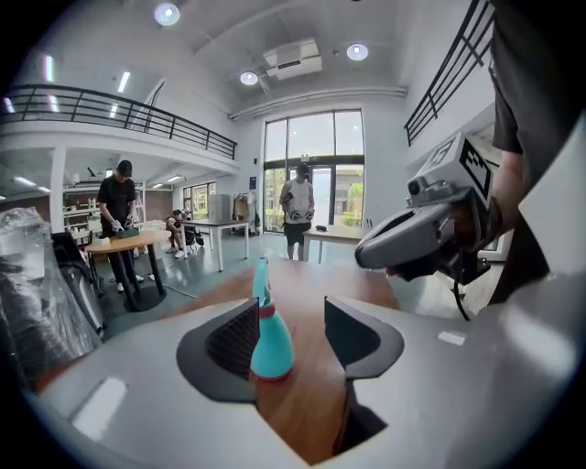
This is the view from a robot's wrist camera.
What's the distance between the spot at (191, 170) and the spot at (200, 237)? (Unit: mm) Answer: 3031 mm.
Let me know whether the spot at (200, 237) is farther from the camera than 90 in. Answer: Yes.
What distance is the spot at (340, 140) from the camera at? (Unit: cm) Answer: 373.8 cm.
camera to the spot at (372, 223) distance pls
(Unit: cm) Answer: 354.2 cm.
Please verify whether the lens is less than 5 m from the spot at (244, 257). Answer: Yes.
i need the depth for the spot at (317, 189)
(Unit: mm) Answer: 4217 mm.
